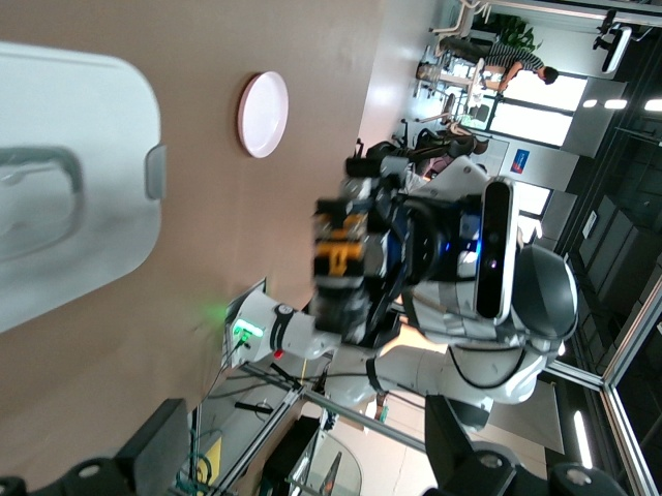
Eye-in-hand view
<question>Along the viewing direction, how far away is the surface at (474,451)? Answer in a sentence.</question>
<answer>It's roughly 4.4 inches from the lens.</answer>
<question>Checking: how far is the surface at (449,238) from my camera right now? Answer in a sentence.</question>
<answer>I'd estimate 11.0 inches.</answer>
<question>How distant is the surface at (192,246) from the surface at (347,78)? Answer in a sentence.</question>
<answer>I'd say 32.1 inches.</answer>
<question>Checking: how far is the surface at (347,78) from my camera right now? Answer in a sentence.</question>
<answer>It's roughly 51.9 inches from the lens.</answer>
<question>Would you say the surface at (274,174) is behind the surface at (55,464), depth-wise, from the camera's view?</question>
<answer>yes</answer>
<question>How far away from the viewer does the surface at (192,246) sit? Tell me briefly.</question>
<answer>32.8 inches.</answer>
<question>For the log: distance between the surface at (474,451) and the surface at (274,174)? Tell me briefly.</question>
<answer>Around 39.6 inches, point to point.</answer>
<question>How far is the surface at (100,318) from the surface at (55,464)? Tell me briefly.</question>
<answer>Somewhere around 10.1 inches.</answer>
